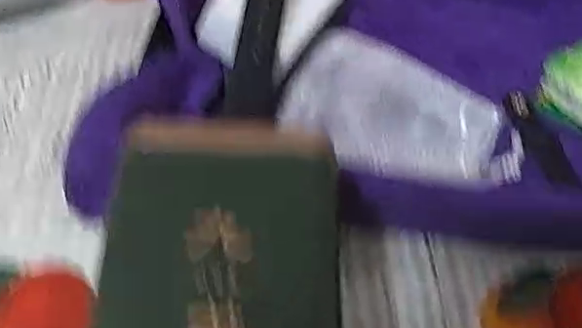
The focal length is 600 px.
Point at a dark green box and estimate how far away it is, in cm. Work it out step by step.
Pixel: (219, 307)
Opposite edges: (98, 277), (341, 301)
Span in pixels = sqrt((341 - 98)^2 + (301 - 277)^2) = 244 px
Physical span ≈ 7.6 cm
Distance = focal length * physical span / span in pixels = 600 * 7.6 / 244 = 18.7 cm
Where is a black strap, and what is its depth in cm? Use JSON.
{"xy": [268, 14], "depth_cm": 28.0}
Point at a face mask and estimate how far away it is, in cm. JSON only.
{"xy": [394, 111], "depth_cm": 29.9}
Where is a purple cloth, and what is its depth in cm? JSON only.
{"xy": [443, 43], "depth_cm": 35.4}
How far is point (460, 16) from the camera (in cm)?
37.2
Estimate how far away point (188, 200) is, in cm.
19.2
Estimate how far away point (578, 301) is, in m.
0.274
